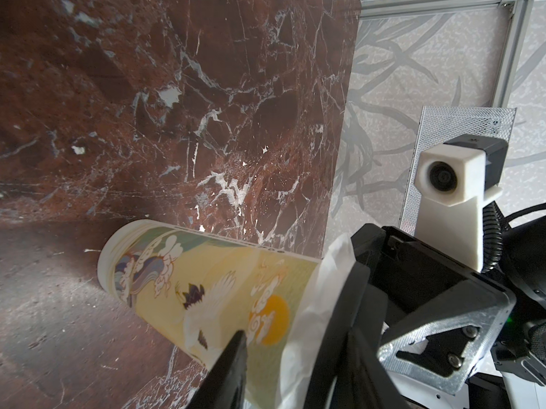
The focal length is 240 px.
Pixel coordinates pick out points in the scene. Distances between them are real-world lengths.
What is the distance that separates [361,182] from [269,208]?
46.4 centimetres

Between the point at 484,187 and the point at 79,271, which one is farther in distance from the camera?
the point at 79,271

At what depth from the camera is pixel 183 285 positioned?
0.451 ft

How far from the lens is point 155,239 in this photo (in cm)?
17.1

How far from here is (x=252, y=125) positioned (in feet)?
1.008

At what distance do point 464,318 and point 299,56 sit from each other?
1.264ft

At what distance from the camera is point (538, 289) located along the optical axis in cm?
16.7

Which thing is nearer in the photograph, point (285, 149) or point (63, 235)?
point (63, 235)

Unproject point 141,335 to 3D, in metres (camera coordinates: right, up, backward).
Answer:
(-0.116, -0.109, -0.221)

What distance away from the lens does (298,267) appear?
0.394ft

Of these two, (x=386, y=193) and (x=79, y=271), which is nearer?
(x=79, y=271)

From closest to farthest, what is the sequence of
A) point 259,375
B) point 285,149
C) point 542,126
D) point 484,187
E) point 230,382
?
point 230,382
point 259,375
point 484,187
point 285,149
point 542,126

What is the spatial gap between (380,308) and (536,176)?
2.442 feet

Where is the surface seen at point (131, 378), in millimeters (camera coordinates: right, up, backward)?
(-124, -144, -220)

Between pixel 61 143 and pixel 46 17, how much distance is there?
61 mm

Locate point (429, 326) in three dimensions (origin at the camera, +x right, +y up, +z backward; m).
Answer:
(0.085, -0.062, -0.123)

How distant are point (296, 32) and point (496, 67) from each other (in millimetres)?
562

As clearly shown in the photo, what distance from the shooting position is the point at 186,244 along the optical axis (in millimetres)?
159

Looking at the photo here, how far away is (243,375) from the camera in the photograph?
0.089m

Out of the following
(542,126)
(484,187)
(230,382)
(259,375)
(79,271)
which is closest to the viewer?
(230,382)

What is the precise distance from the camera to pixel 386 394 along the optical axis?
0.060 m

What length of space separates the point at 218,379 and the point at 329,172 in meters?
0.623

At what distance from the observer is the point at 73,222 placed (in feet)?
0.533
